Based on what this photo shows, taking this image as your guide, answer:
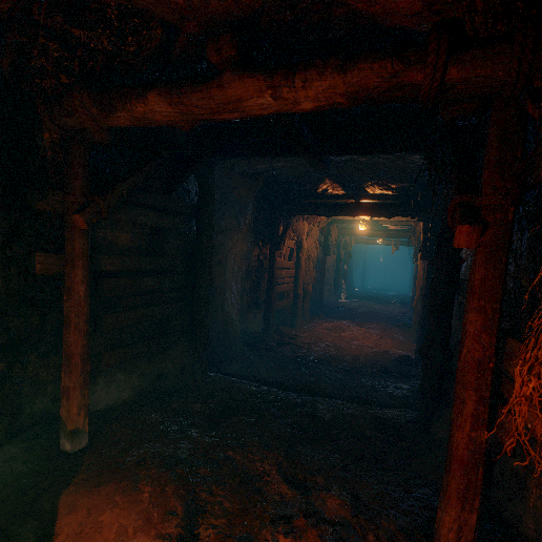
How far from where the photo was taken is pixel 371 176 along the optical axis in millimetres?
7913

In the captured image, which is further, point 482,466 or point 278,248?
point 278,248

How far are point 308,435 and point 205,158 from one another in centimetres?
453

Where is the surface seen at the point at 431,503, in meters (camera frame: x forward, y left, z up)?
(3.33, -1.67, -2.43)

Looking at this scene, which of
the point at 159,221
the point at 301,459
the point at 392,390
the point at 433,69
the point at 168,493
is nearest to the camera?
the point at 433,69

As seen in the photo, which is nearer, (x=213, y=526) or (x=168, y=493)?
(x=213, y=526)

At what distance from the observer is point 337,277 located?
18.9 metres

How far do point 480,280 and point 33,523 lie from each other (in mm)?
4139

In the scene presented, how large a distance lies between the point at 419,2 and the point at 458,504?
353 centimetres

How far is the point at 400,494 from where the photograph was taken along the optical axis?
341 cm

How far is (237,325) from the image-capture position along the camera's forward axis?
8199 millimetres

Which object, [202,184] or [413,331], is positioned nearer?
[202,184]

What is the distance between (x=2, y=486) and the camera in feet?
11.3

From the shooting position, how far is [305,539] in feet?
9.14

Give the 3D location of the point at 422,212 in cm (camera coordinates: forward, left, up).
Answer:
(784, -357, 135)

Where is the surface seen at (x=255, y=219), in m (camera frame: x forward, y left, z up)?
(9.37, 0.40, 1.41)

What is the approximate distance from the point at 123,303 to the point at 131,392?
1659 mm

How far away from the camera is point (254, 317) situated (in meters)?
10.6

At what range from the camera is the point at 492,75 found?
6.87 feet

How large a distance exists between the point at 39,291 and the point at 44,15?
275 cm

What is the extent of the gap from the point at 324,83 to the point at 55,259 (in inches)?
133

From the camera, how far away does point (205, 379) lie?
6.40 meters

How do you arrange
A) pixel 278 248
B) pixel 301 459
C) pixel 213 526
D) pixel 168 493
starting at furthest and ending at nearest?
pixel 278 248 > pixel 301 459 > pixel 168 493 > pixel 213 526
